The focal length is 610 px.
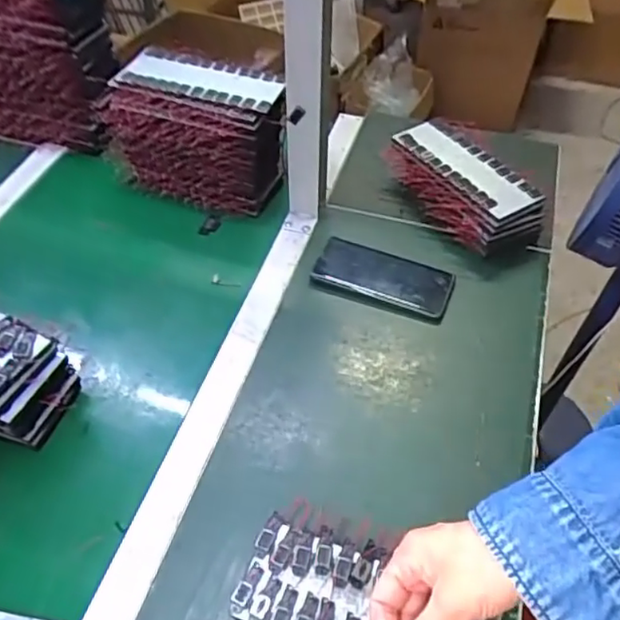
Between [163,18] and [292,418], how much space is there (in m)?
1.793

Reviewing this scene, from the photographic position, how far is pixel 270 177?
784 mm

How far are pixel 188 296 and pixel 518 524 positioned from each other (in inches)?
19.36

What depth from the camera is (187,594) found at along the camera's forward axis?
1.686 ft

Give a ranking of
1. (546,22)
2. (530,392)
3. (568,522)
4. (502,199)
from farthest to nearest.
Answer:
(546,22), (502,199), (530,392), (568,522)

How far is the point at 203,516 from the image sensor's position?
1.849 ft

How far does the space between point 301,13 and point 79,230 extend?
1.265 ft

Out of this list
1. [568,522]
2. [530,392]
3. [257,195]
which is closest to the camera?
[568,522]

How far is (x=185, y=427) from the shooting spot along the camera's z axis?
0.622 meters

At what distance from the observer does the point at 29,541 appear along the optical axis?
0.553 meters

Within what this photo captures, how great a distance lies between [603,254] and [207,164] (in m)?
0.543

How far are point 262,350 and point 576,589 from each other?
16.15 inches

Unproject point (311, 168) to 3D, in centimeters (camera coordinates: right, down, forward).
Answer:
(0.2, -17.5, 75.7)

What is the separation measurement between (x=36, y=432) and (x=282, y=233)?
371 millimetres

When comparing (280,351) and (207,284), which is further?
(207,284)

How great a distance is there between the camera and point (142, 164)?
0.838m

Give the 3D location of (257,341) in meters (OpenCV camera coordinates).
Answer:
(-0.058, 0.035, 0.676)

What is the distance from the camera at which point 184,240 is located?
2.585 feet

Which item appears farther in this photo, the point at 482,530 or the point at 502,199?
the point at 502,199

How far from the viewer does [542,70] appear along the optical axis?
223.3 centimetres

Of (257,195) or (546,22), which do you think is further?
(546,22)

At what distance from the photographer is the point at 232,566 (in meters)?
0.533

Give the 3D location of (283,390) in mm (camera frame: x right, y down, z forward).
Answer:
(-29, 86, 659)
